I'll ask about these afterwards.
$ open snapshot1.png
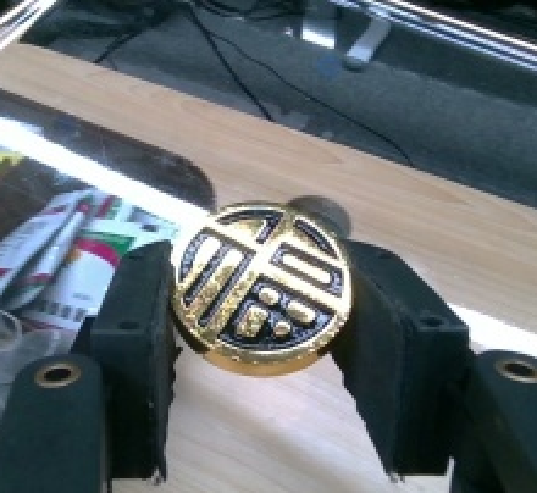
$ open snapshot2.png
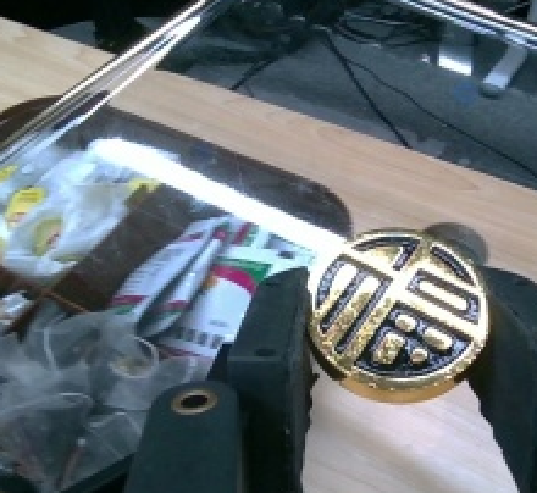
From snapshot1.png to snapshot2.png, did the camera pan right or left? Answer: Left
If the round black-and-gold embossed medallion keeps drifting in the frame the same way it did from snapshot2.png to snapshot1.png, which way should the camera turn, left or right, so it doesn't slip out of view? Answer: Left
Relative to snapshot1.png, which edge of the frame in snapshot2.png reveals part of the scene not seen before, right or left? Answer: Left
